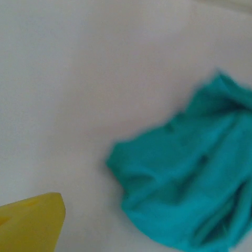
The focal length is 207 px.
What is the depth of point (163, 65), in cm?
33.7
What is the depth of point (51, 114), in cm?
24.0
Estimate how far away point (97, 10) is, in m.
0.32
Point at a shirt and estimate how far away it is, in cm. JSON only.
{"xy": [213, 173], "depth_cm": 23.1}
